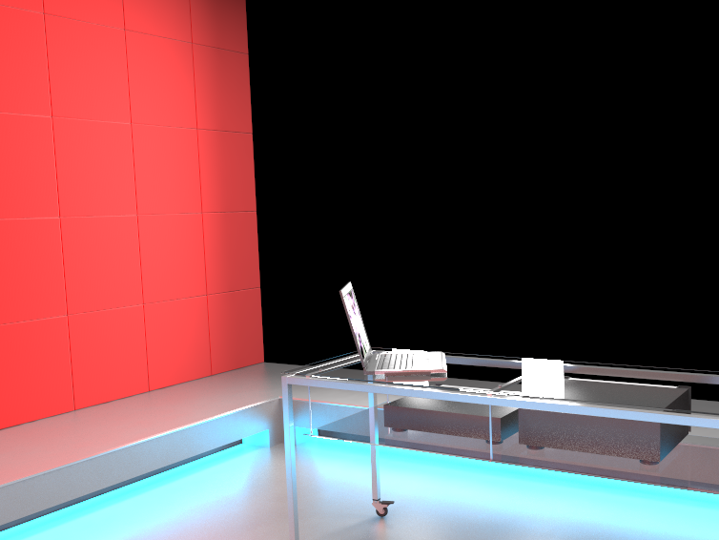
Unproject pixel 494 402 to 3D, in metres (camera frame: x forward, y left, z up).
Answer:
(2.44, -0.39, -0.39)

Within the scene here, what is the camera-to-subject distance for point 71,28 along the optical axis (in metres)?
4.41

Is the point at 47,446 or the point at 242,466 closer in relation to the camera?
the point at 47,446

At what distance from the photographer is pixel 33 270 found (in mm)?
4222

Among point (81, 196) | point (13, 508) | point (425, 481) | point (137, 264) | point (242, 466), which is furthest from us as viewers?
point (137, 264)

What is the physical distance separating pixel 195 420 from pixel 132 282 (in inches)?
40.1

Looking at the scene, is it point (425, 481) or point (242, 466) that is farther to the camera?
point (242, 466)

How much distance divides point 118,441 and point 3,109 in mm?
1672

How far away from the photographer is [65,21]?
4.38 metres

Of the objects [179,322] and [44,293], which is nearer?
[44,293]

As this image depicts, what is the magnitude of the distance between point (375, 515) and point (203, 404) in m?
1.41

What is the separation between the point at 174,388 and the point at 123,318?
52 cm

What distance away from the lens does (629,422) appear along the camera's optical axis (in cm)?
238

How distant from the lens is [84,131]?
14.7ft

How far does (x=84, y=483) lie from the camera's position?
3.50 meters

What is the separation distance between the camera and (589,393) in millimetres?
2374

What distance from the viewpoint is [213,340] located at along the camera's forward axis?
5.24m

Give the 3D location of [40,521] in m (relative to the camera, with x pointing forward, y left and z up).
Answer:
(3.50, 1.32, -1.04)

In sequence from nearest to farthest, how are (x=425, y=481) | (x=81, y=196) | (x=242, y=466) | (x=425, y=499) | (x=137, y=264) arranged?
(x=425, y=499)
(x=425, y=481)
(x=242, y=466)
(x=81, y=196)
(x=137, y=264)

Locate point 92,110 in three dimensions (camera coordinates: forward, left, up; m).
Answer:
(4.52, 1.39, 0.83)

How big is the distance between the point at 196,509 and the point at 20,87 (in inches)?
86.6

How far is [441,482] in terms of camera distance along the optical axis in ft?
12.4

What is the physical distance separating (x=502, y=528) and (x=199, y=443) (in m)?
1.57
